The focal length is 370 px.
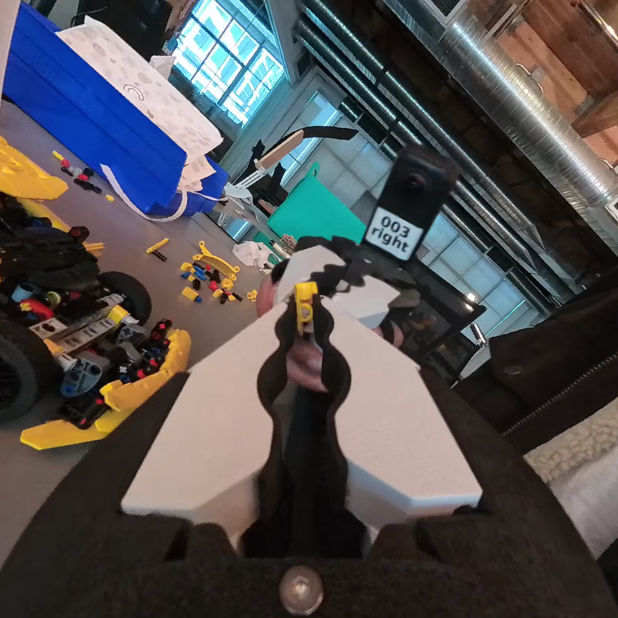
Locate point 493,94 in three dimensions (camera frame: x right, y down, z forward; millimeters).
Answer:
(1600, -1817, 3312)

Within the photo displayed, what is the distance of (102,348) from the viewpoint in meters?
0.211

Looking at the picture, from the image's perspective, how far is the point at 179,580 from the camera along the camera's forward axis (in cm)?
4.8

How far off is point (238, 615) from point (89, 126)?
585 millimetres

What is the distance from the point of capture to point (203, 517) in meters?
0.060

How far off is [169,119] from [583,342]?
24.89 inches

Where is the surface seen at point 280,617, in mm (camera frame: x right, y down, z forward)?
(-4, 40, 44)

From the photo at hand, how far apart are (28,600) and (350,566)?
4.6cm

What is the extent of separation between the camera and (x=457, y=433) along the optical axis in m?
0.076

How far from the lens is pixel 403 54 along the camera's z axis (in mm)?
4994

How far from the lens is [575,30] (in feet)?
10.768

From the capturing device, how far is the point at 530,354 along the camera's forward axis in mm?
336

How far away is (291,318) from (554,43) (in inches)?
187.73

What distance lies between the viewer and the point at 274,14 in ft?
17.251

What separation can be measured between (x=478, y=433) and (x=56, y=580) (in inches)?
3.11

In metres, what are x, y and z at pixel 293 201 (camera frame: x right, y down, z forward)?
(-0.060, -0.406, 1.470)

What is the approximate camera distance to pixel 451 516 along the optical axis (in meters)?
0.060
